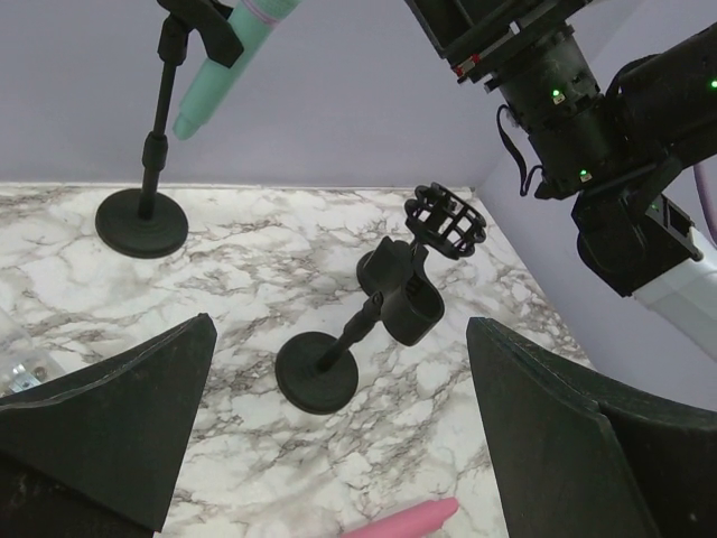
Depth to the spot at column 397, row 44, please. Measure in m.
Approx. 0.614 metres

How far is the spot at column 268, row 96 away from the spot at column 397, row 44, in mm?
Approx. 196 millimetres

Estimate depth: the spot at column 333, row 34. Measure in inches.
Approx. 22.0 inches

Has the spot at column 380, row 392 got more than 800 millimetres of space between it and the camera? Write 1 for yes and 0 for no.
0

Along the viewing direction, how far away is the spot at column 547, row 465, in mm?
Approx. 88 millimetres

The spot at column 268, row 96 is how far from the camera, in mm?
Approx. 597 millimetres

